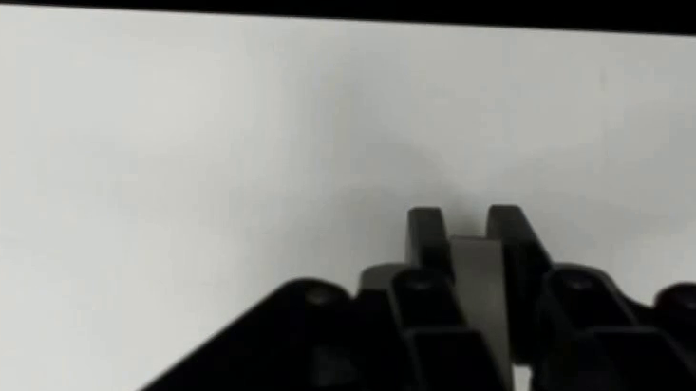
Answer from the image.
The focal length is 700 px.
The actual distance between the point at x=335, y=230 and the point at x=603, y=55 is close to 97 millimetres.
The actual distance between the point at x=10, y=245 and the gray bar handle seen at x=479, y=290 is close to 128 millimetres.
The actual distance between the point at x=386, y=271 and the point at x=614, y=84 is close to 105 millimetres.
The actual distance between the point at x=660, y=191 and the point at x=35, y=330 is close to 174 millimetres.
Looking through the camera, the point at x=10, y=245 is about 189 millimetres away.
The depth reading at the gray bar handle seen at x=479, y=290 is 142 millimetres.
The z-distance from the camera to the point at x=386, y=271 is 148 millimetres.
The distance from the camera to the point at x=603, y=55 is 210 millimetres.
